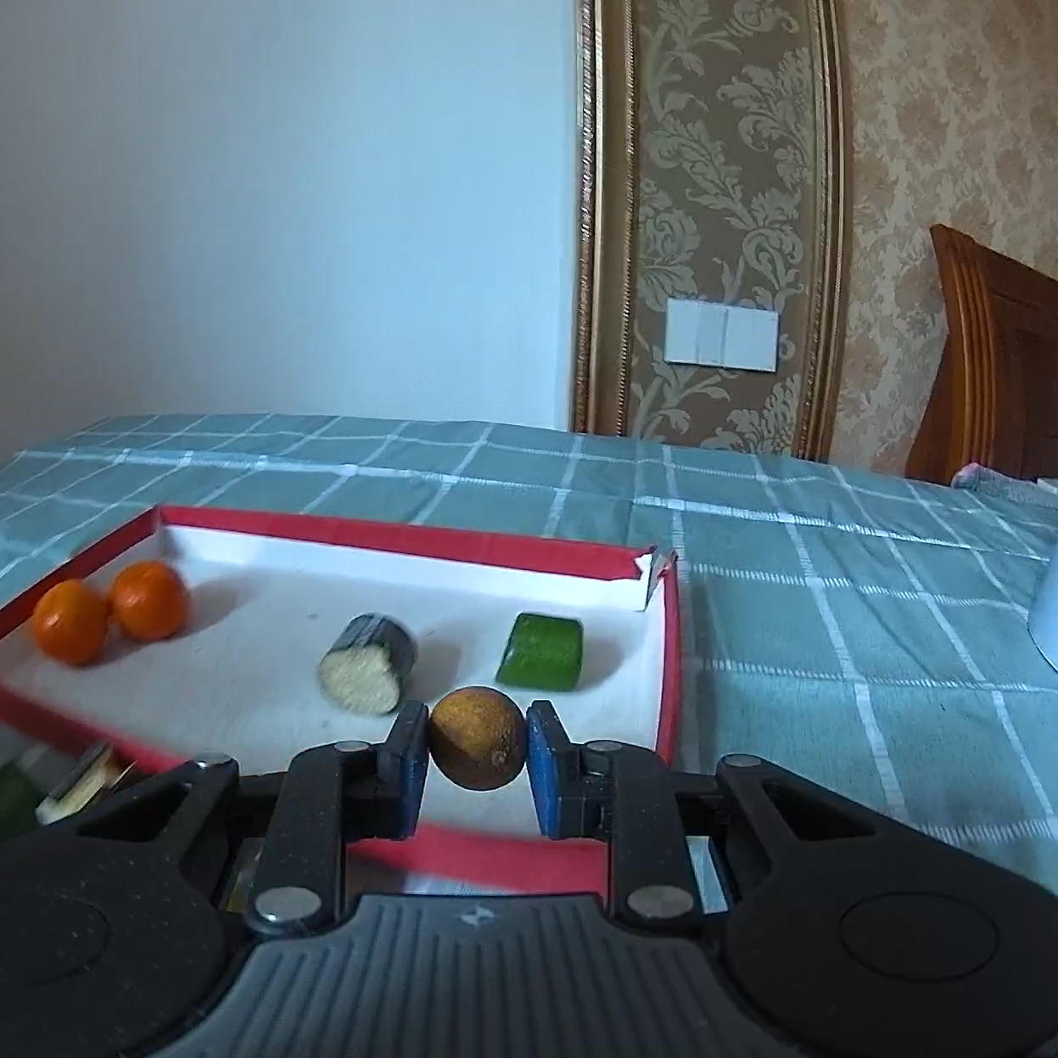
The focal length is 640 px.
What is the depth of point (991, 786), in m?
0.199
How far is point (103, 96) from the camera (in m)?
0.664
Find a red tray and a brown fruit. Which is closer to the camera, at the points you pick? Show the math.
Red tray: at (668, 669), depth ~ 24.2 cm
Brown fruit: at (477, 738), depth ~ 12.4 cm
Comparison: 12.4 < 24.2
Closer to the camera: brown fruit
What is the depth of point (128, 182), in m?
0.738
